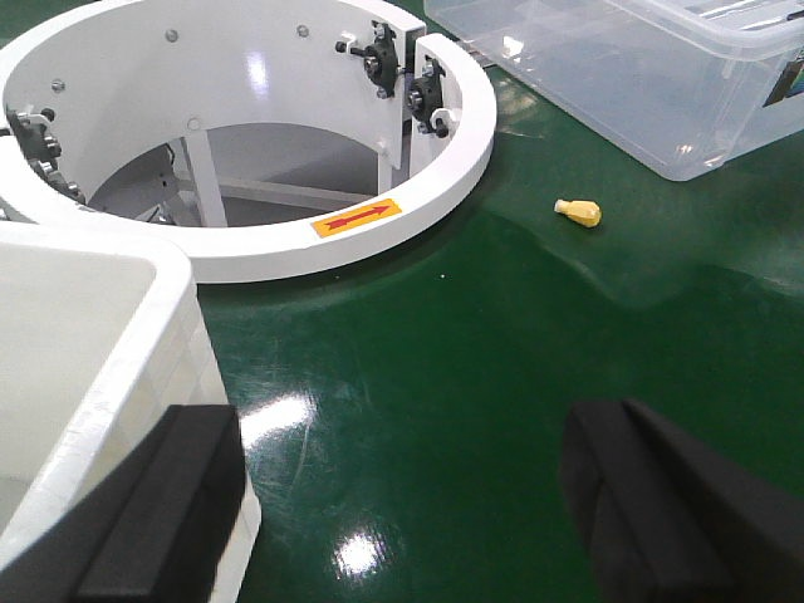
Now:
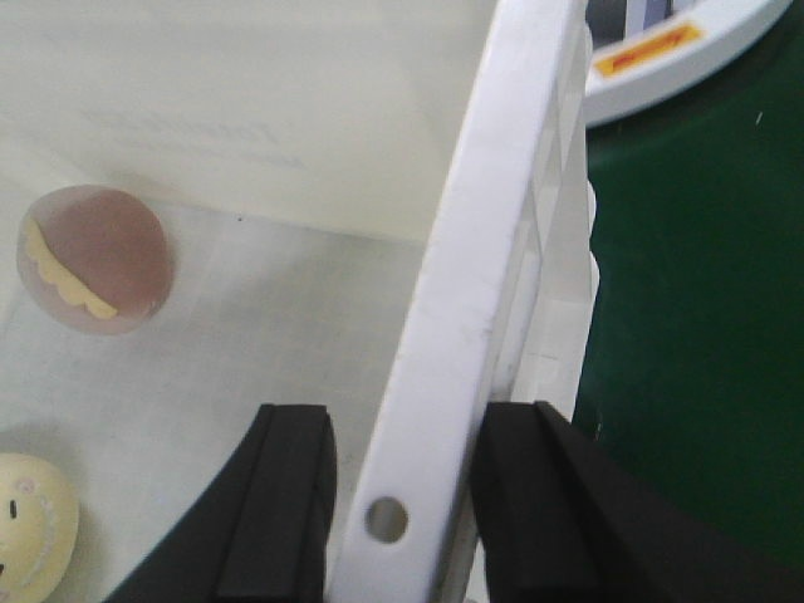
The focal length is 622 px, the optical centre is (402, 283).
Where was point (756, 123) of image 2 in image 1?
[440, 279]
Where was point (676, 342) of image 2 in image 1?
[363, 462]
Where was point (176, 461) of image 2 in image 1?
out of view
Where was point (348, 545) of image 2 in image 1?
out of view
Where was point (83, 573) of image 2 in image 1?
out of view
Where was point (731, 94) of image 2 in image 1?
[425, 255]
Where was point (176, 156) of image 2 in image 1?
out of view
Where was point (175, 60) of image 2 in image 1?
out of view
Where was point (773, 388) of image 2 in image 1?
[431, 499]
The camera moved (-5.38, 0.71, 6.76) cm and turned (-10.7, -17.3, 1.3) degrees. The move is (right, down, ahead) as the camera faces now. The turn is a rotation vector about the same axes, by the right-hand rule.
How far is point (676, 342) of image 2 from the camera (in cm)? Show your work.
Same point in image 1: (363, 462)
Lens distortion: small
Corrected for the turn = (363, 462) rotated by (10.7, 17.3, -1.3) degrees = (555, 342)
Parallax in x = 555 - 676 = -121 px
Pixels from centre = 555 - 402 = 153 px
Depth = (focal length · move right - pixels from centre · move ahead) / parallax = (622 · (-5.38) - 153 · 6.76) / (-121) = (-3346.36 - 1034.28) / (-121) = -4380.64 / (-121) = 36.2 cm
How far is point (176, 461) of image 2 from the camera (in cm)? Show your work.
Same point in image 1: out of view, so can't triangulate
Depth ≈ 34.8 cm
